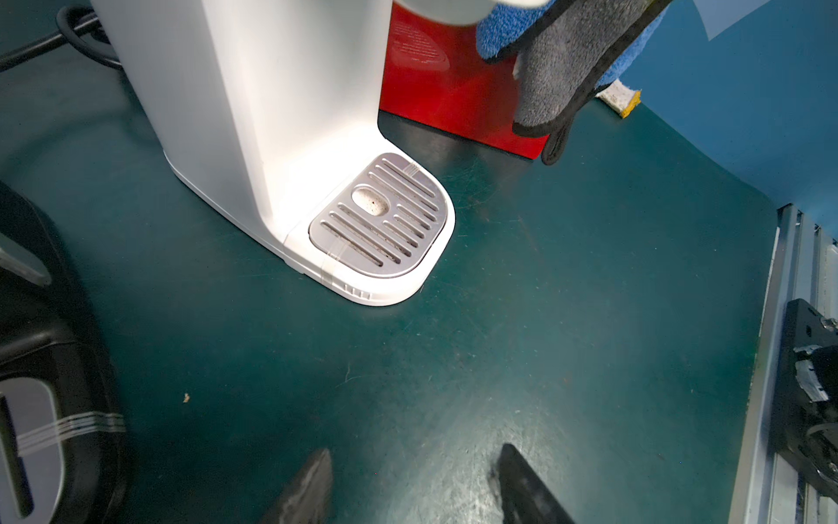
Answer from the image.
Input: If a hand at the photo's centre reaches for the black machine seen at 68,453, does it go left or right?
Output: left
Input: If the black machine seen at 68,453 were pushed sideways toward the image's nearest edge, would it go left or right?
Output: left
